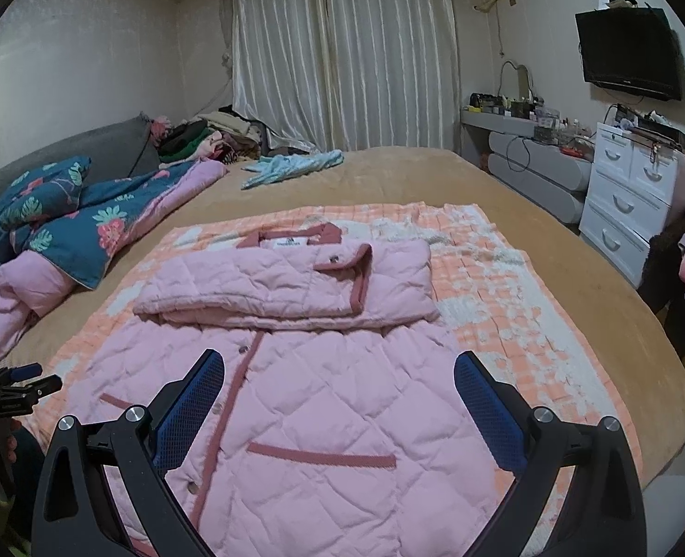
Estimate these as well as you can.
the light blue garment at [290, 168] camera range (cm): 121.9
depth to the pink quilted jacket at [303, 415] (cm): 27.2
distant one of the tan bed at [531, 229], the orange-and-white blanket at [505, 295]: tan bed
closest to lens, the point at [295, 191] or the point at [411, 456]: point at [411, 456]
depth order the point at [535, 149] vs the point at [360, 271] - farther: point at [535, 149]
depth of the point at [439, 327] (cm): 36.3
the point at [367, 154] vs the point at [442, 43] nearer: point at [367, 154]
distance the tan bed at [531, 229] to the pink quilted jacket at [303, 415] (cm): 69.5
